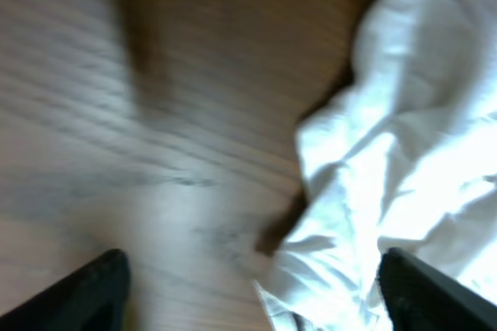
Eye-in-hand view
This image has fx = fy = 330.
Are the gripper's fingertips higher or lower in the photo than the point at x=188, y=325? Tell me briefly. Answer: The gripper's fingertips are higher in the photo.
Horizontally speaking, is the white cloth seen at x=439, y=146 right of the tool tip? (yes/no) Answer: yes
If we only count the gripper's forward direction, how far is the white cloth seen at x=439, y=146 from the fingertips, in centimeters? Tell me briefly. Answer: 4.9 centimetres along the approach axis.
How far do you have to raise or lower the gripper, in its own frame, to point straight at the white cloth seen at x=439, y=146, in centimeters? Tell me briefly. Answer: Move 1.4 centimetres up.
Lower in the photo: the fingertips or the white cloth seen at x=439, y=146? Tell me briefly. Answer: In the photo, the fingertips appear lower than the white cloth seen at x=439, y=146.
